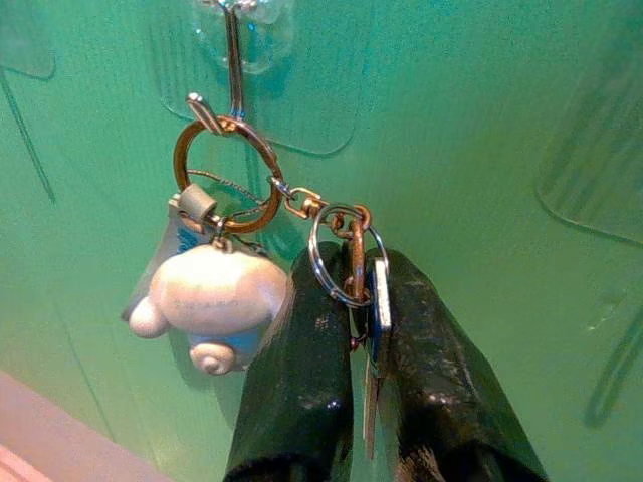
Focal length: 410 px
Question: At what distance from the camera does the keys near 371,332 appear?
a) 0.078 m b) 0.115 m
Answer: a) 0.078 m

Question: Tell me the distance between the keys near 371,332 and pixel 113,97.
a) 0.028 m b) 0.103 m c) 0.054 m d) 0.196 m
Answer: b) 0.103 m

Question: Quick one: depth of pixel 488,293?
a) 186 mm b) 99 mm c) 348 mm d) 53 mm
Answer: b) 99 mm

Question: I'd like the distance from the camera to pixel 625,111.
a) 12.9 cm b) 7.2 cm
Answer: b) 7.2 cm

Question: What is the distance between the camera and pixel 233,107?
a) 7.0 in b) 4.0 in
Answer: b) 4.0 in

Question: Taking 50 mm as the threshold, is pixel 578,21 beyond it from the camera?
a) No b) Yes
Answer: b) Yes

